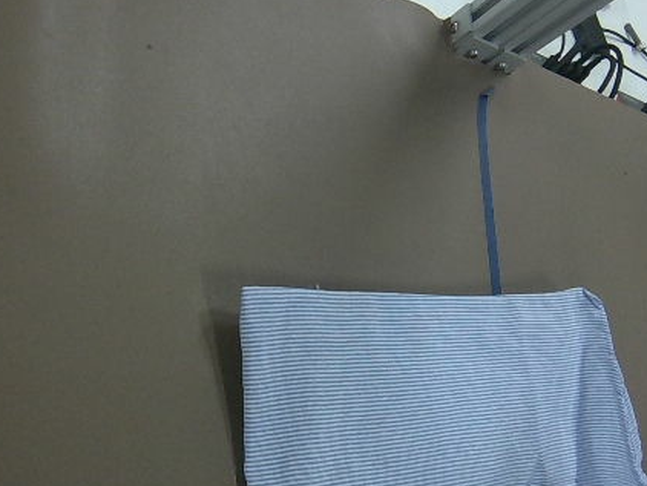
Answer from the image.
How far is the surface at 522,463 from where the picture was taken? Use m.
I'd say 0.487 m.
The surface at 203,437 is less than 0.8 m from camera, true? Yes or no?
yes
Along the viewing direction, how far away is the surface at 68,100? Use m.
Close to 0.388 m.
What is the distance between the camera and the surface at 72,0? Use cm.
41.0 cm.
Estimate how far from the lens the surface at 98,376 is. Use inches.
Looks like 13.7 in.
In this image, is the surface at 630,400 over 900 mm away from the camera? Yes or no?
no
